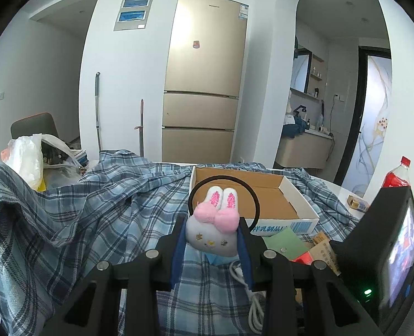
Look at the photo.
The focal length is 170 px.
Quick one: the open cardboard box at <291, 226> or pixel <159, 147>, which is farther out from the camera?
It's pixel <159, 147>.
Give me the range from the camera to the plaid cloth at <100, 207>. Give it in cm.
Approximately 25.0cm.
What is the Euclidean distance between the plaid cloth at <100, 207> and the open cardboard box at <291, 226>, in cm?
It's about 33.5cm.
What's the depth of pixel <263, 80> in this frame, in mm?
Maybe 1249mm.
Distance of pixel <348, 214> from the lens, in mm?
It's roughly 270mm from the lens.
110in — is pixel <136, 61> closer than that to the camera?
Yes
